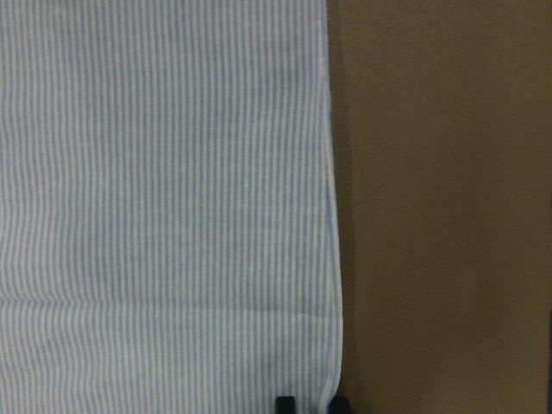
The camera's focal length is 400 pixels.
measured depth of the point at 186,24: 14.3 cm.
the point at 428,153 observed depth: 14.5 cm.
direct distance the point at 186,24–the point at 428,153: 9.9 cm.
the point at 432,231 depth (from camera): 14.8 cm.
